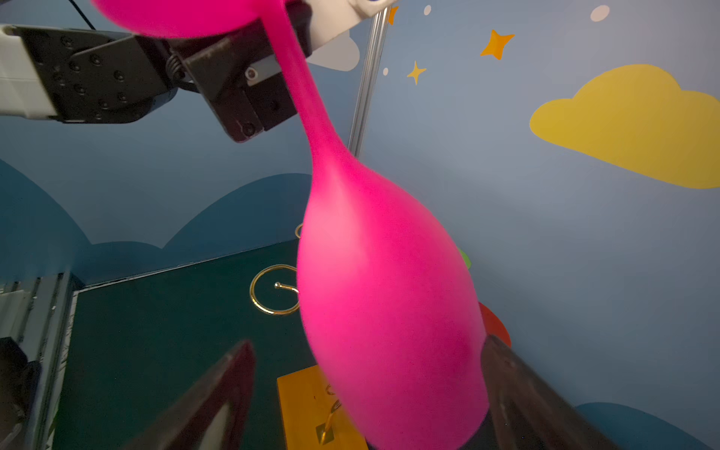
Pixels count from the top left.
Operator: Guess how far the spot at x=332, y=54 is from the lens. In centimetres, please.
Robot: approximately 69.9 centimetres
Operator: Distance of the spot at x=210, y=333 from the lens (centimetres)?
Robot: approximately 52.5 centimetres
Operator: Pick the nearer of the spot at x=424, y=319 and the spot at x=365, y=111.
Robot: the spot at x=424, y=319
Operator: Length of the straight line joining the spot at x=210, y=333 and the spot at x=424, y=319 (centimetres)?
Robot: approximately 58.9 centimetres
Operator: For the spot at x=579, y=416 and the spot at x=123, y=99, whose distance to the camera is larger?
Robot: the spot at x=123, y=99
